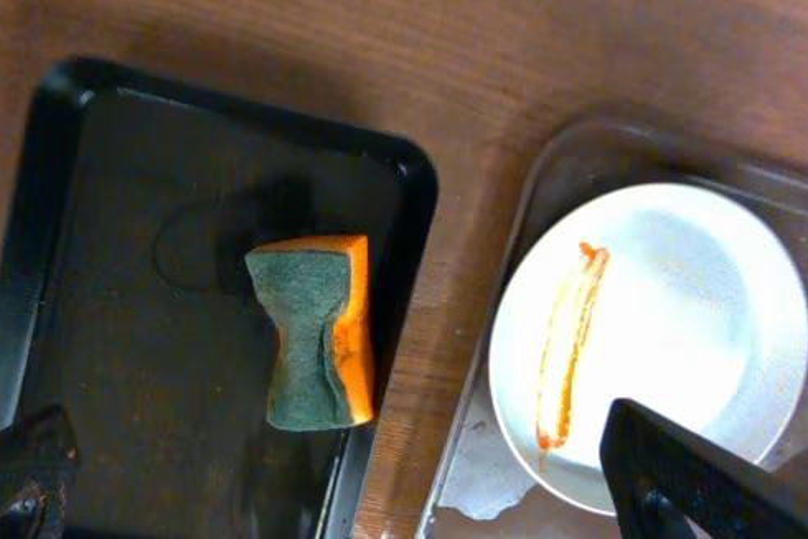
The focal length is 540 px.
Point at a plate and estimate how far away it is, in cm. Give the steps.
Location: (655, 284)
Edge pixels: (491, 397), (801, 284)
Apparent size = √((801 - 491)² + (397 - 284)²) = 330 px
Real size ≈ 18.8 cm
Depth = focal length × real size / apparent size = 540 × 18.8 / 330 = 30.8 cm
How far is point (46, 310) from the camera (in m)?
0.282
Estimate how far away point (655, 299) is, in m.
0.313
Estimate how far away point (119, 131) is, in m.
0.278
